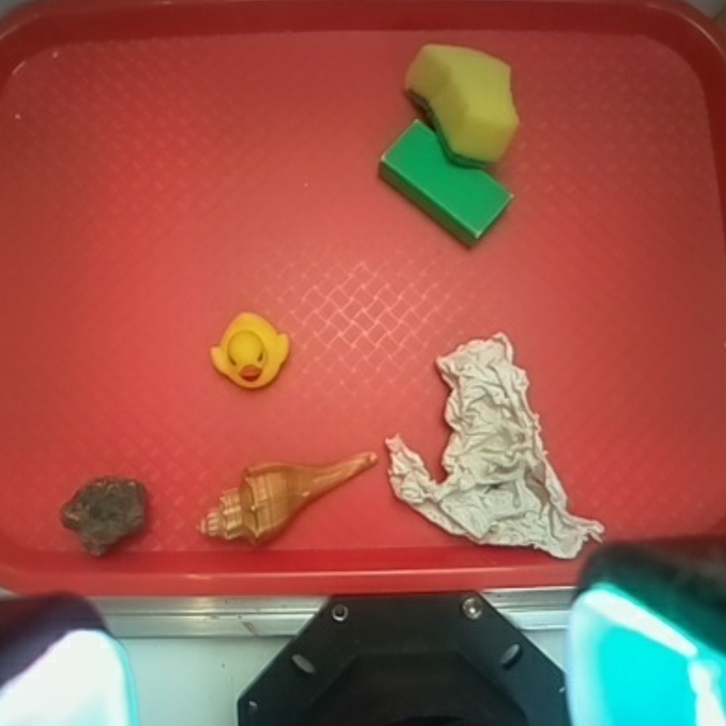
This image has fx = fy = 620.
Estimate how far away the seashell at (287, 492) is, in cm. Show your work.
Actual size ≈ 2.6 cm
Opposite edges: (267, 464), (301, 511)
Size in pixels = √((301 − 267)² + (511 − 464)²) = 58 px
Depth = focal length × actual size ÷ size in pixels = 620 × 2.6 ÷ 58 = 27.8 cm
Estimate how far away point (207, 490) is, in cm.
28.7
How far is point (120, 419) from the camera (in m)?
0.289
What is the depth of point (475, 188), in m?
0.287
